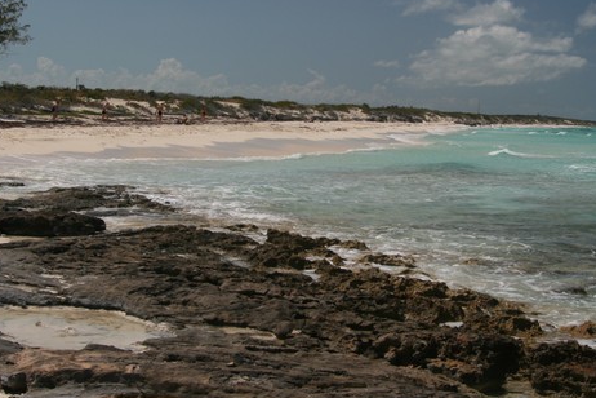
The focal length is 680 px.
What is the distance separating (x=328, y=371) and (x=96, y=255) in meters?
5.53

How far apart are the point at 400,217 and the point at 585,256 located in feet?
16.1

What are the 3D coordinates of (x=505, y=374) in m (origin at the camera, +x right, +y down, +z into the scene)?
(2.03, 1.71, 6.70)

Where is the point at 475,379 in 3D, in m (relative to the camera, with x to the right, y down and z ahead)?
(1.66, 1.67, 6.39)

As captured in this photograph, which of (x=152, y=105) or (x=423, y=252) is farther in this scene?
(x=152, y=105)

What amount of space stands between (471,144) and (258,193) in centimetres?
4014

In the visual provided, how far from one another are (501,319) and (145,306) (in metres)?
4.26

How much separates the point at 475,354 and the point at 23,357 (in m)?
4.15

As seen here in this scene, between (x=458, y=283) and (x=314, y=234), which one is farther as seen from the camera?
(x=314, y=234)

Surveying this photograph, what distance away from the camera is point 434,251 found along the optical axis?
12.9 m

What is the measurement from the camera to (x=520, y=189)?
78.2 ft

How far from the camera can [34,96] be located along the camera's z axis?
53.0 m

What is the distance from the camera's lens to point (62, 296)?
814 cm

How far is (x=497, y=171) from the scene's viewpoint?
31.1 metres

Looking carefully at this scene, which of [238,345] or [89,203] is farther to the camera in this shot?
[89,203]

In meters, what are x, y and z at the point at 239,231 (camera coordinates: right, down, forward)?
(-1.17, 0.65, 13.65)

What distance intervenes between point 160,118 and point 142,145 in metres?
19.8

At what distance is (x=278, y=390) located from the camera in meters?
5.42

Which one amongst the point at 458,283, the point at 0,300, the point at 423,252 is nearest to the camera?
the point at 0,300

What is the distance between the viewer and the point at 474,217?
17102mm

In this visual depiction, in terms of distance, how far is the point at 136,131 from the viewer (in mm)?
38658

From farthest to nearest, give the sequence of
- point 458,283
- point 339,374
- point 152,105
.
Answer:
point 152,105 → point 458,283 → point 339,374

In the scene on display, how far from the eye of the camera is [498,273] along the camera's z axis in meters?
11.3
